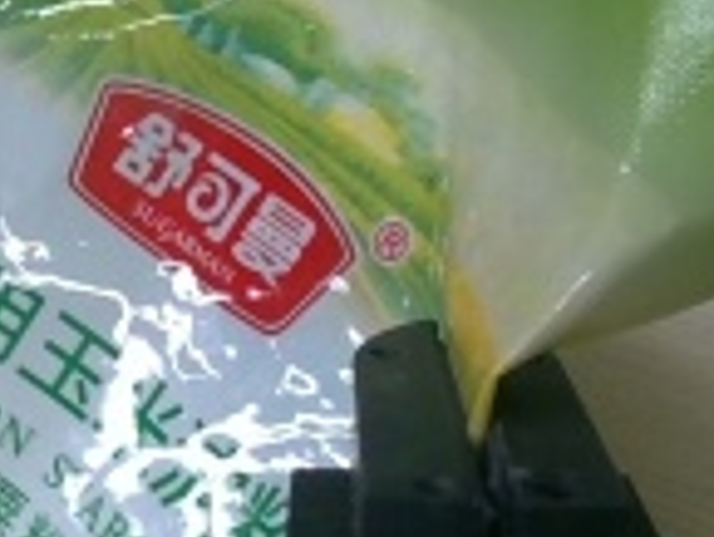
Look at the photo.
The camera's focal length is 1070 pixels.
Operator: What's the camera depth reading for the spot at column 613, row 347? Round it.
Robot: ~0.18 m
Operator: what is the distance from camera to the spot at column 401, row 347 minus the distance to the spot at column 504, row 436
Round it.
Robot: ~0.02 m
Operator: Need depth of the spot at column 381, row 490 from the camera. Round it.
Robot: ~0.08 m
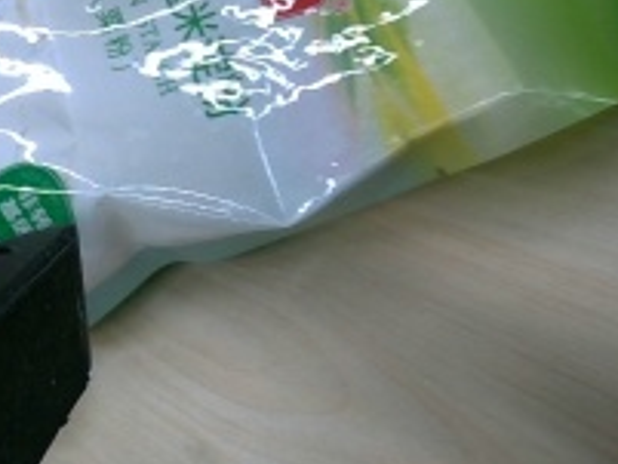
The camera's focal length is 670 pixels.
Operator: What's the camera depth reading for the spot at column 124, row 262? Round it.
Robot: ~0.17 m
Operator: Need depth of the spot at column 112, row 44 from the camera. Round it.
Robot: ~0.17 m
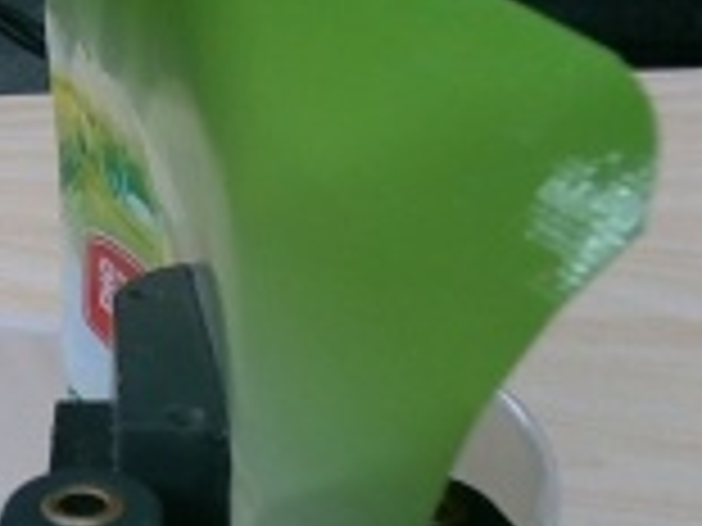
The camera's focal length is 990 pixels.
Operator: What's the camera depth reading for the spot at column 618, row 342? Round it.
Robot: ~0.32 m
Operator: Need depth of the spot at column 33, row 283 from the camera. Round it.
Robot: ~0.36 m
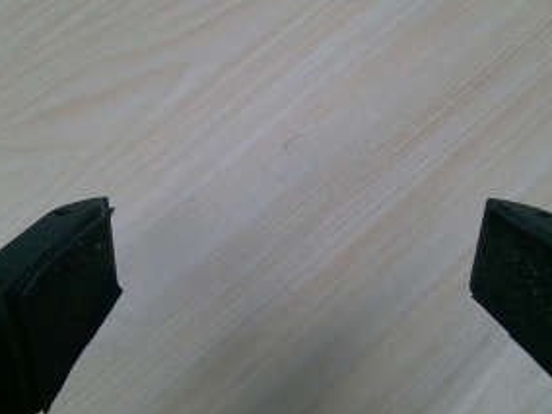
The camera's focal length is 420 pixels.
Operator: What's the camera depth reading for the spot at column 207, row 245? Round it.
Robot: ~0.15 m
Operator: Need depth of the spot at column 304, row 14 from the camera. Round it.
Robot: ~0.19 m
